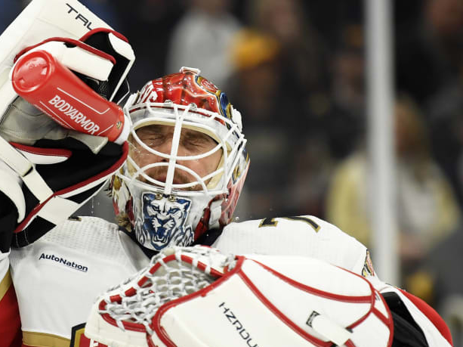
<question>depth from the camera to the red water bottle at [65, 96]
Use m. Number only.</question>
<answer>1.97</answer>
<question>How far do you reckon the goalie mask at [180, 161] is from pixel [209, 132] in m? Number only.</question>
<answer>0.08</answer>
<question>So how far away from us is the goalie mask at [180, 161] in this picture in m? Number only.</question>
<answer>2.23</answer>
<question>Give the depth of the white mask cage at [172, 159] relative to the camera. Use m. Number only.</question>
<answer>2.20</answer>
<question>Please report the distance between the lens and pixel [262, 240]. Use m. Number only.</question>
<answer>2.25</answer>
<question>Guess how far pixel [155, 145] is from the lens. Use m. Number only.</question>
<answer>2.29</answer>
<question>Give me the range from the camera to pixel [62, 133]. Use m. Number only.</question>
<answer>2.05</answer>
